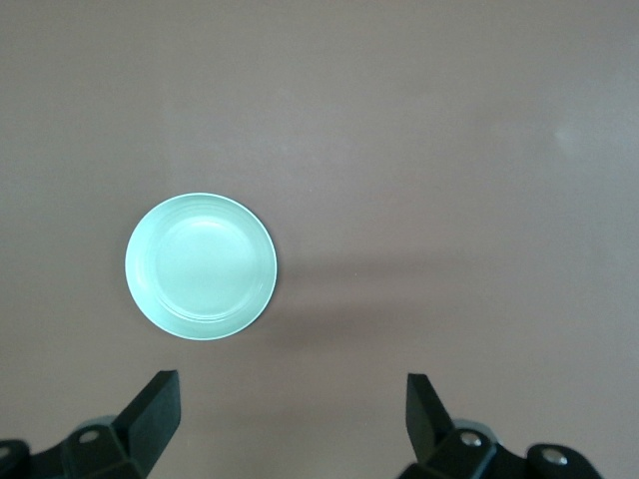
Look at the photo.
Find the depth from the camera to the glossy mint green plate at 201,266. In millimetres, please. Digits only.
531
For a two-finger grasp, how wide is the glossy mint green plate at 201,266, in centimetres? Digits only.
19.7
